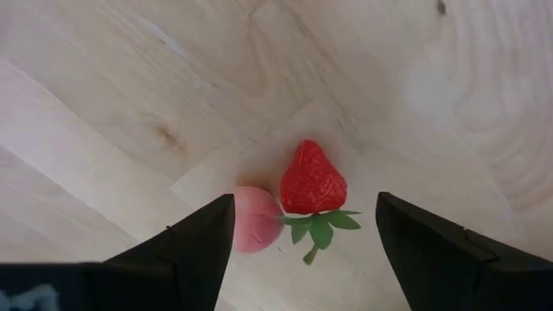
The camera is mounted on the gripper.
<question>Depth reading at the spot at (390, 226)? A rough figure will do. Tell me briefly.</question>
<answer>Approximately 4 inches.</answer>
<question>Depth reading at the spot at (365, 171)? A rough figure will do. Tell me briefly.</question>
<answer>Approximately 6 inches.</answer>
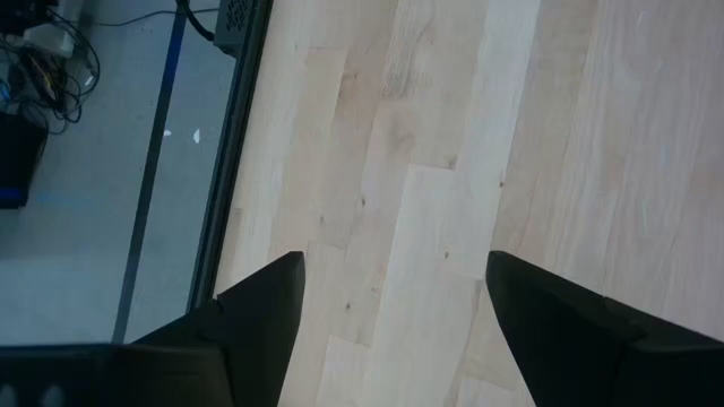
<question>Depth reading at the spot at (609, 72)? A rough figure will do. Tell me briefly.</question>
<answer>Approximately 13 inches.</answer>
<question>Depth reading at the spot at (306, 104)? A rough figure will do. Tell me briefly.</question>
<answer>Approximately 17 inches.</answer>
